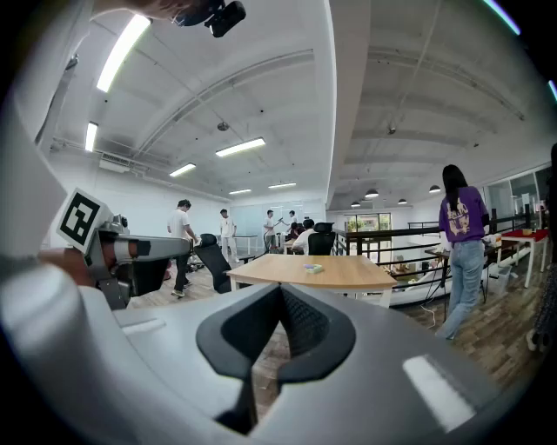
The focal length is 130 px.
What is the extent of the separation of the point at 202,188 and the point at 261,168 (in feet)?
9.222

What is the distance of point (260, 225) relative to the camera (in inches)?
244.86

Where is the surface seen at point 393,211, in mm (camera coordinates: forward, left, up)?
(5506, -5698, 364)

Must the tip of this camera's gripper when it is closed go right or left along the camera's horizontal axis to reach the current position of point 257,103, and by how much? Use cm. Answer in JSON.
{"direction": "left", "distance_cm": 50.5}

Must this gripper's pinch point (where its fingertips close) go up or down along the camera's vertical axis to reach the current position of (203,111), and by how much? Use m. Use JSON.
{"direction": "up", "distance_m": 2.407}

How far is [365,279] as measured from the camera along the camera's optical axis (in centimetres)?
72.1

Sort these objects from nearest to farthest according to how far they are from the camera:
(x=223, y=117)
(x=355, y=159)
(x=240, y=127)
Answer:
(x=223, y=117) < (x=240, y=127) < (x=355, y=159)

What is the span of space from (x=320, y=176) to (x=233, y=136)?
13.976ft

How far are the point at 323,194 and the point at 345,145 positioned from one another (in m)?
4.537

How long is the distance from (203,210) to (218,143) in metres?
3.453

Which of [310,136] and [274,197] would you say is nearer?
[310,136]

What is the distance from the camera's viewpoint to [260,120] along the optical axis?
8.760ft

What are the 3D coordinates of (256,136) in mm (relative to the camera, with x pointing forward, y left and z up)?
(3237, 706, 2286)

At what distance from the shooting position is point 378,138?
301.0 centimetres

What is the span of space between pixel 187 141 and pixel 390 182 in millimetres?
8468

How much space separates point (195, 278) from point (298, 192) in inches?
206.32

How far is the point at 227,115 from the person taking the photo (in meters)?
2.385

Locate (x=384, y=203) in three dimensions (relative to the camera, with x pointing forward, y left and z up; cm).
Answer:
(575.3, -526.7, 77.2)

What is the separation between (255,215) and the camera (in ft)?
20.841

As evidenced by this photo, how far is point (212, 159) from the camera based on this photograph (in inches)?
164.02

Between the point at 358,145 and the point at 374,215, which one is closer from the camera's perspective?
the point at 358,145

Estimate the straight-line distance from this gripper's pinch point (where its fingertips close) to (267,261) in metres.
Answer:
1.288

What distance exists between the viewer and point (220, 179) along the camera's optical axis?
19.358 feet

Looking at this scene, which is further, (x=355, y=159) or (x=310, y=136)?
(x=355, y=159)

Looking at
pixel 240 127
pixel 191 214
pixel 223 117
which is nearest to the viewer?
pixel 223 117

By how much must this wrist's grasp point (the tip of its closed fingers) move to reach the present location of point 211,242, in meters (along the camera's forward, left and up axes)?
(1.606, 0.997, -0.290)

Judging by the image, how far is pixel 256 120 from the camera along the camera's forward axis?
2655mm
